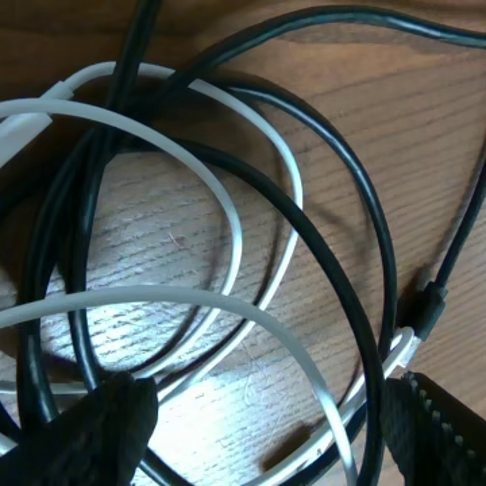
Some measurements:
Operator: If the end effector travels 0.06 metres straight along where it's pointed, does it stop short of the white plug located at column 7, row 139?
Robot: Nope.
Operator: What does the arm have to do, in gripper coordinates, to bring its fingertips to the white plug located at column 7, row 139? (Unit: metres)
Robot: The fingertips will meet the white plug located at column 7, row 139 after a gripper-frame move of 0.058 metres to the left, 0.050 metres up and 0.027 metres forward.
